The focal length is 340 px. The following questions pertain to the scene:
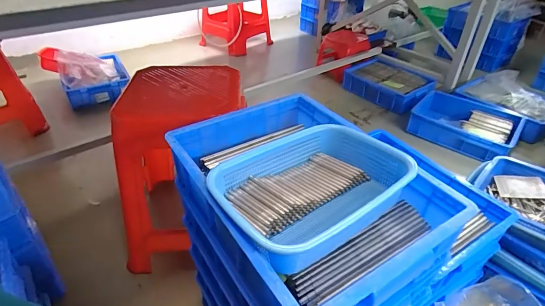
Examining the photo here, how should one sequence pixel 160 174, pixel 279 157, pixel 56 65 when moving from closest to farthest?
1. pixel 279 157
2. pixel 160 174
3. pixel 56 65

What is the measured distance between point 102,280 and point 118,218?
0.195 m

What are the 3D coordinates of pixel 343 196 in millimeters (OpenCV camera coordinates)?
(118, 72, 554)

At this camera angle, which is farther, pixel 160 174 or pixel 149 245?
pixel 160 174

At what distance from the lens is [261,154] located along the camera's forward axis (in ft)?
1.840

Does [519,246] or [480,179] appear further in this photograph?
[480,179]

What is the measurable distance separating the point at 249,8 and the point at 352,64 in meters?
0.918

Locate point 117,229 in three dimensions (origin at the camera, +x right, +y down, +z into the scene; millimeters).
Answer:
(-515, 256, 1116)

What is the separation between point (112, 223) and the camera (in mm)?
1120

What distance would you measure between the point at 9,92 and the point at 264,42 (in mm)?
1635

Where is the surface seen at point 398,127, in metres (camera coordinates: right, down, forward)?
(0.619, -0.124, 1.649)

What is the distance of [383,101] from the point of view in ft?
5.675

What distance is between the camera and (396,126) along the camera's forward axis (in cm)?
164.8

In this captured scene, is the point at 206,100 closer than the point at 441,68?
Yes

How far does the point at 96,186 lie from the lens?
1379 millimetres

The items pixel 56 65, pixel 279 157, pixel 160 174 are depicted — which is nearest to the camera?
pixel 279 157

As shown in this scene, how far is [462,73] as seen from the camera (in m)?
1.820

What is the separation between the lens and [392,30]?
2.310 m

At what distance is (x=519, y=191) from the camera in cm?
87.1

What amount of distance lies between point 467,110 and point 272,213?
1483mm

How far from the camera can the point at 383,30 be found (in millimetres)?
2279

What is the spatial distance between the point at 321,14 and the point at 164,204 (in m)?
2.095
